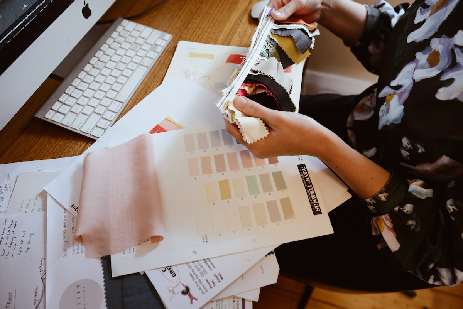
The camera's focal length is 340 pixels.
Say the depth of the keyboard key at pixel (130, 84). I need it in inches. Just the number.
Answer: 24.9
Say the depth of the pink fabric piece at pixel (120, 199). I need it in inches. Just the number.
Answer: 20.6
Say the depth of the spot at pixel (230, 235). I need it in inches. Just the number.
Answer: 20.0
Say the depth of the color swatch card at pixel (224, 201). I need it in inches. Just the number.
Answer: 20.8
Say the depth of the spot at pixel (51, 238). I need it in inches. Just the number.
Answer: 20.1
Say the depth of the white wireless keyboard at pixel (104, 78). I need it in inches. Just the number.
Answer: 24.8
